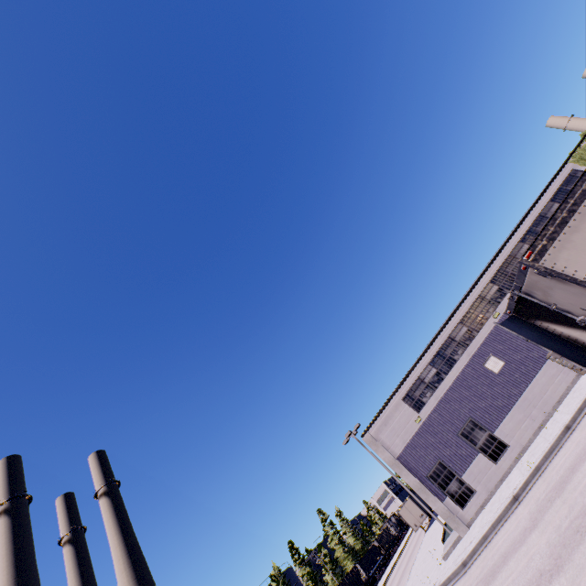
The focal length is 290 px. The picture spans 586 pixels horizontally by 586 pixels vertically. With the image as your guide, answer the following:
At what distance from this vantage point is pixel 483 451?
18891mm

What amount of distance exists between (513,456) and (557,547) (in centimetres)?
1169

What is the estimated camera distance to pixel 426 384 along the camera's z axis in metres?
21.9

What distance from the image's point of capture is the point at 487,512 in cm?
1648

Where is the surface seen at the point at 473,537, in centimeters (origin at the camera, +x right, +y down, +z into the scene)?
(954, 1292, 1545)

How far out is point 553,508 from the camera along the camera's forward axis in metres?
10.2

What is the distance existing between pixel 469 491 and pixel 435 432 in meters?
3.60

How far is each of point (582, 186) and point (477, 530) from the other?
19.3 metres

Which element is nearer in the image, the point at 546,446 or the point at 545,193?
the point at 546,446

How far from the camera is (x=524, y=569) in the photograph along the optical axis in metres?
9.26

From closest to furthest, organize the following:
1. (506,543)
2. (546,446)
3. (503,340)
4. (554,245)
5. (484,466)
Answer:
(554,245)
(506,543)
(546,446)
(484,466)
(503,340)

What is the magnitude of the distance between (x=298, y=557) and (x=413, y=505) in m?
54.0

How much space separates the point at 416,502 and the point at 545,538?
117ft

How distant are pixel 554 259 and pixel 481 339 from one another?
20044 millimetres

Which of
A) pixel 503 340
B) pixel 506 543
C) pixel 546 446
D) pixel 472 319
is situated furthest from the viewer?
pixel 472 319

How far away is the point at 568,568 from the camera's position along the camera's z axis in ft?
24.0

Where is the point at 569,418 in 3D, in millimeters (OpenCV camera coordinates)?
(13463, 6140, 14289)

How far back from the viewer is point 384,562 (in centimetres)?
6050

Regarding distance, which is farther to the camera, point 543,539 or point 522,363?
point 522,363

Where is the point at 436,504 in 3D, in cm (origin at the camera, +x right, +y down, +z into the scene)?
(919, 1353, 1878)

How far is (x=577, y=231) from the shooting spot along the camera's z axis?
162 inches

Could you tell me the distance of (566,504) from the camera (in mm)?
9617

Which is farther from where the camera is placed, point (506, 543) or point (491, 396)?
point (491, 396)
